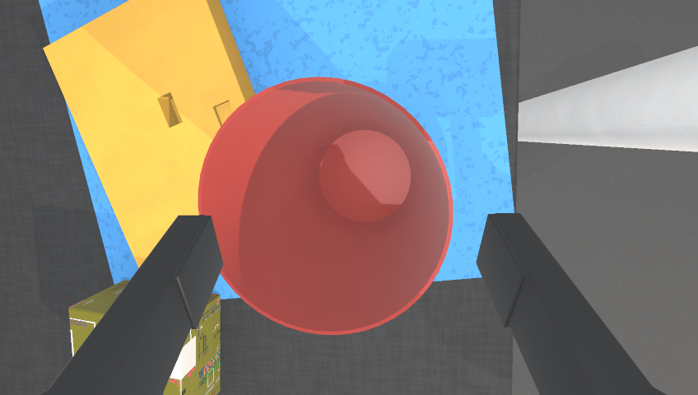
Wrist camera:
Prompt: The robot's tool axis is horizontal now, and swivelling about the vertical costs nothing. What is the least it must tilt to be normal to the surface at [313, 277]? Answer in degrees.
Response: 5

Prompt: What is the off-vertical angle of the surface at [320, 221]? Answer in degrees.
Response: 12

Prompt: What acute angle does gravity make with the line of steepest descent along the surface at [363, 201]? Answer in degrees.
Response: 90

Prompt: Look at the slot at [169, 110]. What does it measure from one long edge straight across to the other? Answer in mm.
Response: 10

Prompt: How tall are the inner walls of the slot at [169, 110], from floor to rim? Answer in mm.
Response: 13

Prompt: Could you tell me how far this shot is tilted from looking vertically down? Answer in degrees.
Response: 14

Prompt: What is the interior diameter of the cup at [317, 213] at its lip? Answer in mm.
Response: 87

